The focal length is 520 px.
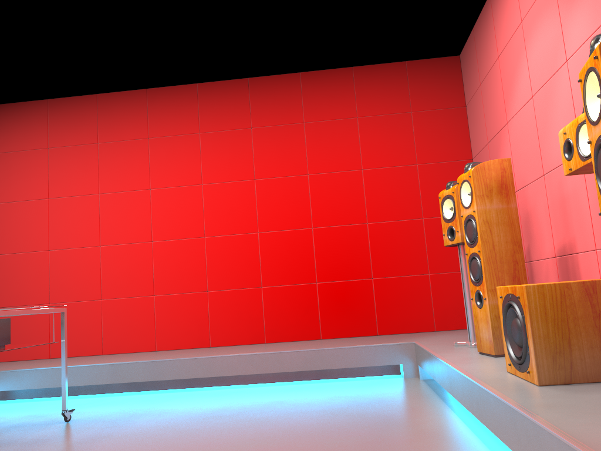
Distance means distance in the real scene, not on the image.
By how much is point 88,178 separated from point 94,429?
2.79 meters

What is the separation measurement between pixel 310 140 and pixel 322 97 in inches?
16.9

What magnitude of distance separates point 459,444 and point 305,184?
3055 millimetres

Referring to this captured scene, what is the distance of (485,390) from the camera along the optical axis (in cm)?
190

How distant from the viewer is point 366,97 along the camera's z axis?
4.87 meters

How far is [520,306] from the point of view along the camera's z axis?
6.44 feet

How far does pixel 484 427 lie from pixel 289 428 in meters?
0.91

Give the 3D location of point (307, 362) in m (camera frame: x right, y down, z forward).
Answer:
(0.05, 1.00, 3.81)

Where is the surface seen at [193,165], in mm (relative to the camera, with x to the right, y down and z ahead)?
(-1006, -568, 4917)

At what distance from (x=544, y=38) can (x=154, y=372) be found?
11.2ft

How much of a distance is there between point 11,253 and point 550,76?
4.75 meters

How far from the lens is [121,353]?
15.5 feet

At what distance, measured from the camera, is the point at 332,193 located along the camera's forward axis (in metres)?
4.77

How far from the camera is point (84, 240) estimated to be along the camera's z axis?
4904 millimetres

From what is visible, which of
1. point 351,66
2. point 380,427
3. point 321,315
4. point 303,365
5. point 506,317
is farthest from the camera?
point 351,66

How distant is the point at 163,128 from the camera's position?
499 cm

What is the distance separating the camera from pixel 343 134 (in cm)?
484

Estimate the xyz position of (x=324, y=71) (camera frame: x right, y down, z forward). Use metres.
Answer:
(0.23, -1.46, 4.94)

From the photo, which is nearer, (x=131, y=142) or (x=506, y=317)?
(x=506, y=317)

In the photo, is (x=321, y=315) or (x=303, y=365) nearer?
(x=303, y=365)

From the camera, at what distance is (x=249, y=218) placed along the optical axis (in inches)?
189

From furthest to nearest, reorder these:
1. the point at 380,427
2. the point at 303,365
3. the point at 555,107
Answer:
the point at 303,365 > the point at 555,107 > the point at 380,427
